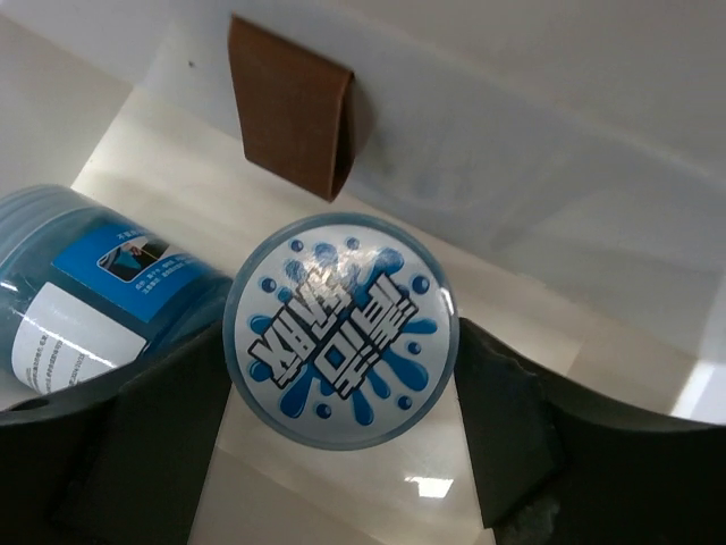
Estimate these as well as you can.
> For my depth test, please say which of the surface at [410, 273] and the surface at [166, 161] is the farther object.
the surface at [166, 161]
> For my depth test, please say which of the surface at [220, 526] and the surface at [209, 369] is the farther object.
the surface at [220, 526]
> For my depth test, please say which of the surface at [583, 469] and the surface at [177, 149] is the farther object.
the surface at [177, 149]
